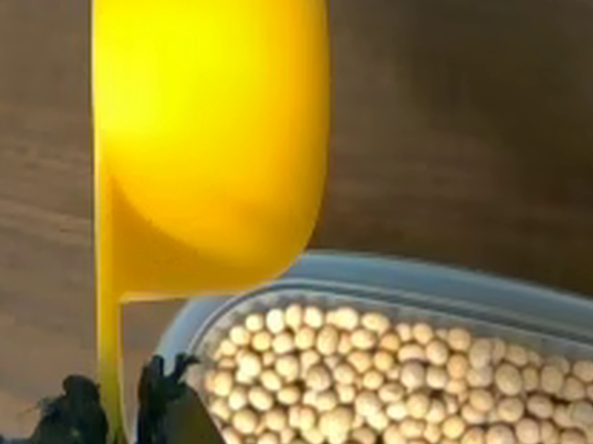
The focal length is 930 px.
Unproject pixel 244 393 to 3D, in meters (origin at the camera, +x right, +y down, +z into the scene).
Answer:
(-0.015, 0.047, 0.265)

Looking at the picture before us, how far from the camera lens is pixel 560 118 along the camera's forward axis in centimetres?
35.2

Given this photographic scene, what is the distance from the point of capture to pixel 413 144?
13.59 inches

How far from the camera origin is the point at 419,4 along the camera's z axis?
14.19 inches

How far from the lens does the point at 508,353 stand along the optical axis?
270 millimetres

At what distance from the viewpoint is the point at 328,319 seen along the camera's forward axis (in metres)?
0.27

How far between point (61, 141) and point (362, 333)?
13.6 centimetres

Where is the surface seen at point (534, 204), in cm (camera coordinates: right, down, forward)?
(7.9, -0.7, 34.3)

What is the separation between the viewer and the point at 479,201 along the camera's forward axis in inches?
13.43

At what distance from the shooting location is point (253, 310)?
0.27m

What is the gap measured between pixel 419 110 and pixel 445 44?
0.03 m

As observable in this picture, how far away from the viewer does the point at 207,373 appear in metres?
0.27

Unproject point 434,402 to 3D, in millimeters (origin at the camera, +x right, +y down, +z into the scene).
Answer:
(35, 47, 267)

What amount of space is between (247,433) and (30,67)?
6.53 inches

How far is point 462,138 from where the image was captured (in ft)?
1.14
